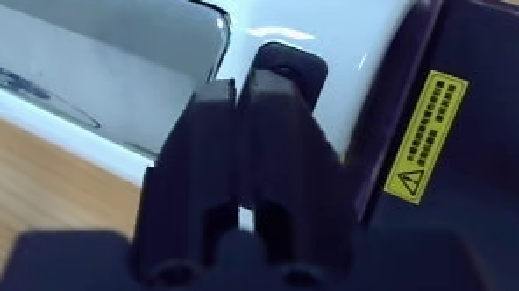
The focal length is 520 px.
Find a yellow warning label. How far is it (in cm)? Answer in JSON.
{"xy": [437, 109], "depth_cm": 17.0}
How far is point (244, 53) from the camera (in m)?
0.14
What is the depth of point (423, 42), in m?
0.17
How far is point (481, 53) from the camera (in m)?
0.16
